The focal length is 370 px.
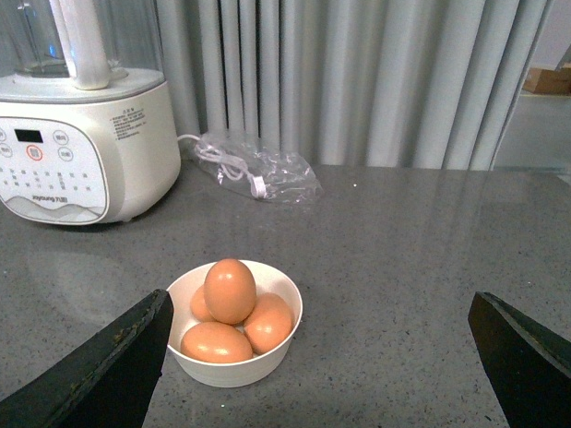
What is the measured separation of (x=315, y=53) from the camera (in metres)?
0.626

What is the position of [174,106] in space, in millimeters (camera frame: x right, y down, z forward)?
(-196, -190, 651)

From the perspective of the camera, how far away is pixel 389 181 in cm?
63.6

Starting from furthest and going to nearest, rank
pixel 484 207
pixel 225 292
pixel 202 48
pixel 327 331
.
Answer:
1. pixel 202 48
2. pixel 484 207
3. pixel 327 331
4. pixel 225 292

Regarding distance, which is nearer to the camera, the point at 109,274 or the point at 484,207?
the point at 109,274

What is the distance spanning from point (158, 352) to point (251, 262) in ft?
0.850

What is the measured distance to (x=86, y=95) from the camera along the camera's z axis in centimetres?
39.4

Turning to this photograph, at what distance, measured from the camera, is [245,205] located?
1.803 ft

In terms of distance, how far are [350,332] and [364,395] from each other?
64 mm

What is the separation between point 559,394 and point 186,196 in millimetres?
543

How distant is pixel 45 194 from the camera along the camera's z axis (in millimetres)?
432

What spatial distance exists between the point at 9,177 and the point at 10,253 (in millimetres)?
91

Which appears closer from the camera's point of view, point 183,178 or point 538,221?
point 538,221

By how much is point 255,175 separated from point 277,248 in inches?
6.35

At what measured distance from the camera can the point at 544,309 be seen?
1.207 feet

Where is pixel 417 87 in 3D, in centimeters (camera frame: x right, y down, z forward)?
(23.2, -22.3, 64.6)

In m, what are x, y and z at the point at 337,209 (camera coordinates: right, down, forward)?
(0.076, -0.006, 0.543)

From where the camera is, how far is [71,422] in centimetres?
6.1

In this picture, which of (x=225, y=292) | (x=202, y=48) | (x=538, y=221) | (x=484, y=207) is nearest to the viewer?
(x=225, y=292)

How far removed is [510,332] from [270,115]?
614 millimetres

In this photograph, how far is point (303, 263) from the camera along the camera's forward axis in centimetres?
42.8

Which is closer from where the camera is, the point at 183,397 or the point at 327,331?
the point at 183,397

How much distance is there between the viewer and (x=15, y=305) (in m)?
0.360
